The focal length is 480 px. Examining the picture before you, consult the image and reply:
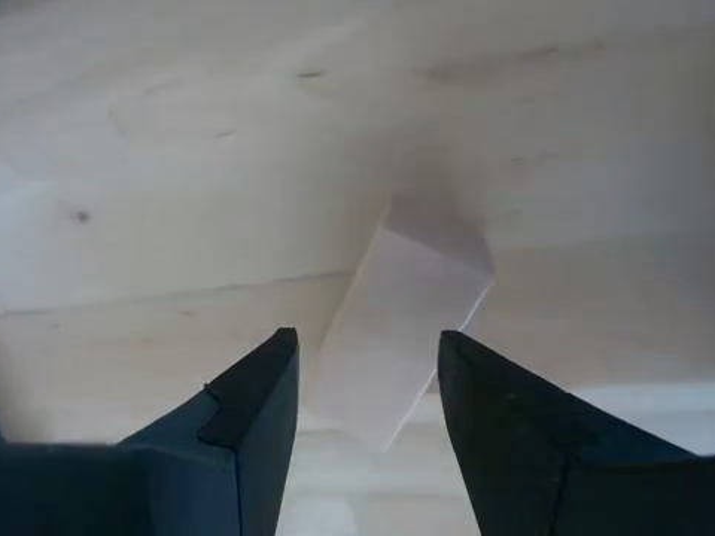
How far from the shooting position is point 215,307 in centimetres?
16.7

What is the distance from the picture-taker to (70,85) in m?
0.145

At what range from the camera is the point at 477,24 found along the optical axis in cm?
12.1

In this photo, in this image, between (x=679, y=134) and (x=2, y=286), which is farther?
(x=2, y=286)

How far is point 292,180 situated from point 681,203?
104 millimetres

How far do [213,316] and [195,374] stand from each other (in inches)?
1.13

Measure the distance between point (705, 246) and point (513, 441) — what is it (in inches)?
3.73

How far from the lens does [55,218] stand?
165mm

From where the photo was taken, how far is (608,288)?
0.140 meters

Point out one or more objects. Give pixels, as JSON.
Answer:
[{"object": "tan block", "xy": [407, 316]}]

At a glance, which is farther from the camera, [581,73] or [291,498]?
[291,498]

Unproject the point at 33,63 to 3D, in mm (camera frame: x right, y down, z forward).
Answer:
(-102, -65, 144)

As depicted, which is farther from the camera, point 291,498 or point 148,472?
point 291,498

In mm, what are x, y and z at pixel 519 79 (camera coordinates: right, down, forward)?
(40, -47, 124)

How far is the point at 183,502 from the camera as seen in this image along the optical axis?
0.044 meters

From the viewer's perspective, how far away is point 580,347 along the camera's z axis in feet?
0.486

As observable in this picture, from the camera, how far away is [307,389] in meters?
0.174
